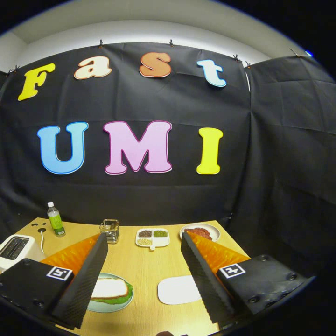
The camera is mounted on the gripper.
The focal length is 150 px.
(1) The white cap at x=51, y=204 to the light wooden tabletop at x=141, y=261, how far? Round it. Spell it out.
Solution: Fifty centimetres
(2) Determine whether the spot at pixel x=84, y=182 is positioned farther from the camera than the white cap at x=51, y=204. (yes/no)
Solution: Yes
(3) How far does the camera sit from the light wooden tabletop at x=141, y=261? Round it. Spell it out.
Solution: Forty-eight centimetres
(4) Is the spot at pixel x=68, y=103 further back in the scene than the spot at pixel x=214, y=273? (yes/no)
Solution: Yes
